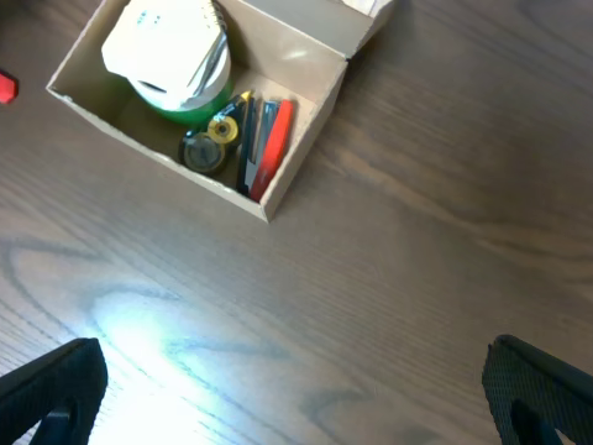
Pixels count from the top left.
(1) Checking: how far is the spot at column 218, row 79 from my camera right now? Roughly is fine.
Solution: In this image, the depth of the spot at column 218, row 79 is roughly 33 centimeters.
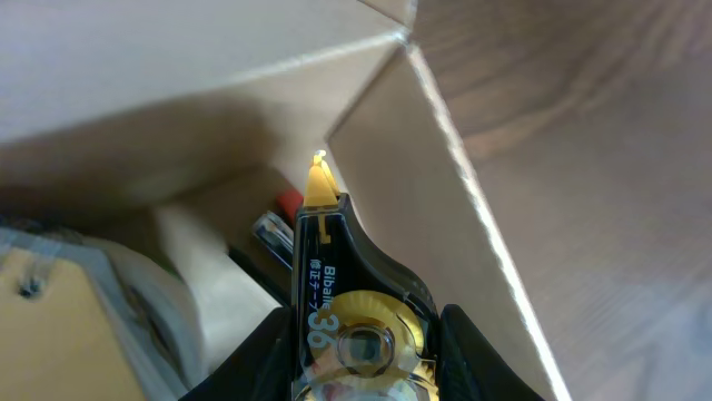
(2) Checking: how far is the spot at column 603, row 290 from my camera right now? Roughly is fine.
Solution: In this image, the depth of the spot at column 603, row 290 is roughly 25 centimeters.
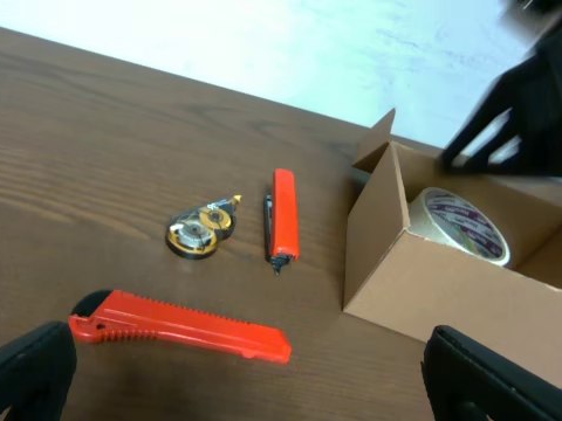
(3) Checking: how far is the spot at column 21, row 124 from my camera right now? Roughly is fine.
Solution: In this image, the depth of the spot at column 21, row 124 is roughly 36 centimeters.
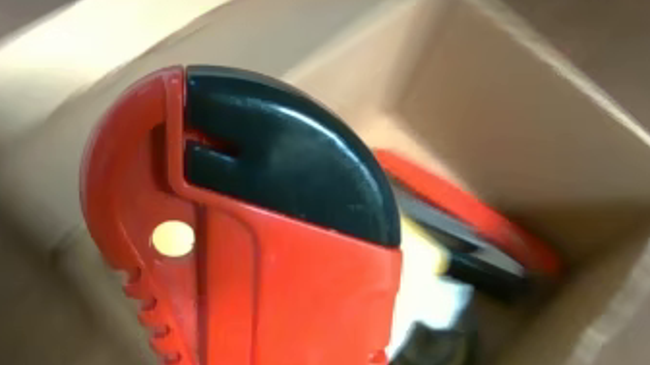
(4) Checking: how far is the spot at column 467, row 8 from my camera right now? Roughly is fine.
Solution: In this image, the depth of the spot at column 467, row 8 is roughly 27 centimeters.
